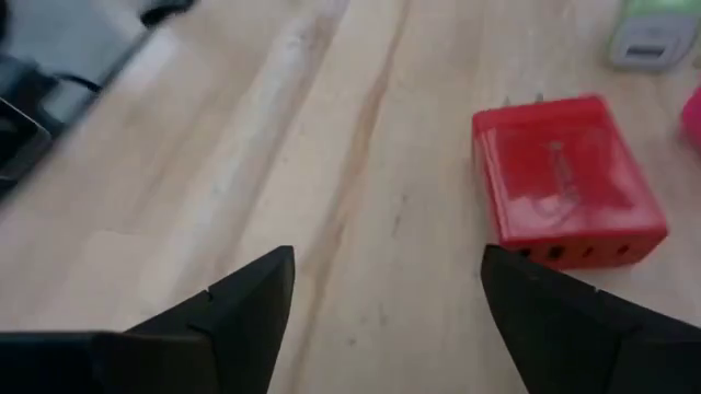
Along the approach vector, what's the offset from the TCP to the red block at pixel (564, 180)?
~9 millimeters
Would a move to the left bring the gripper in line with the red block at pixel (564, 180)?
no
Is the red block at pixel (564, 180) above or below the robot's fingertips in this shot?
above
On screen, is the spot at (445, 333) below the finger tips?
yes
